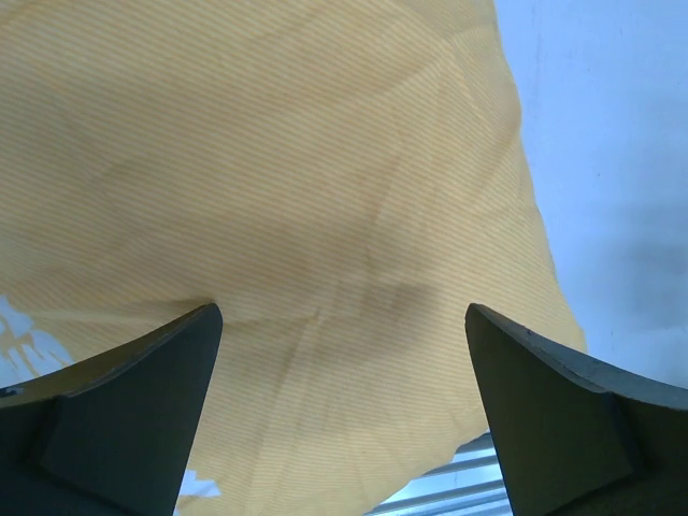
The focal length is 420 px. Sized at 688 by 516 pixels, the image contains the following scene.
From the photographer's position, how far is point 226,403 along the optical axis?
0.556ft

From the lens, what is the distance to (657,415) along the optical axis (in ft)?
0.188

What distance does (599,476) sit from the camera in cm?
7.0

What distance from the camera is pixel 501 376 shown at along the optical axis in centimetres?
11.6

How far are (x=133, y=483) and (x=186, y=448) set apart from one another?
0.029 metres

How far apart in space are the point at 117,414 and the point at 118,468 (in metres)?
0.011

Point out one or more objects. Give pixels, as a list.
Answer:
- yellow fabric (269, 161)

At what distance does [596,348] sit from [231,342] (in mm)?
203

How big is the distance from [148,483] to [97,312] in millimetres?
70

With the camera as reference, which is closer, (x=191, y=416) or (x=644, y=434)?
(x=644, y=434)

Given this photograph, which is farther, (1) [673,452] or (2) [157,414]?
(2) [157,414]

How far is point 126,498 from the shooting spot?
3.42 inches

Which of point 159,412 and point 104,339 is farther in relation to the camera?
point 104,339

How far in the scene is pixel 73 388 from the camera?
0.247 feet

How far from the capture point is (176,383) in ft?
0.366

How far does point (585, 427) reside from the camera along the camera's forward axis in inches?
2.92

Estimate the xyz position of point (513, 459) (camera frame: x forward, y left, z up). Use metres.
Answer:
(0.107, -0.045, -0.051)

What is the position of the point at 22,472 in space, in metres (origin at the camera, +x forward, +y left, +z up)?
(0.060, 0.046, -0.030)
